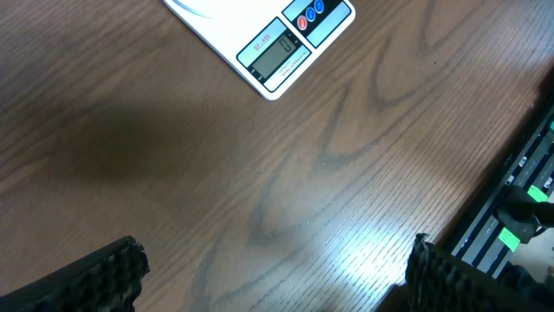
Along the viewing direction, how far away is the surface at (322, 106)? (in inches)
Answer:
Approximately 12.7 inches
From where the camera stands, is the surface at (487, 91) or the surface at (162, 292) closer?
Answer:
The surface at (162, 292)
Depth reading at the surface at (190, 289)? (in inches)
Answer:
Approximately 11.2 inches
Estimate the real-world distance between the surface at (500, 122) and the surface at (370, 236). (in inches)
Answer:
Approximately 8.7 inches
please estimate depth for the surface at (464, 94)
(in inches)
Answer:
Approximately 13.7 inches
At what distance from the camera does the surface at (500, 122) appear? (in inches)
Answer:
Approximately 13.7 inches
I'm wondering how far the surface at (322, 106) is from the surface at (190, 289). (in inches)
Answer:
Approximately 9.5 inches
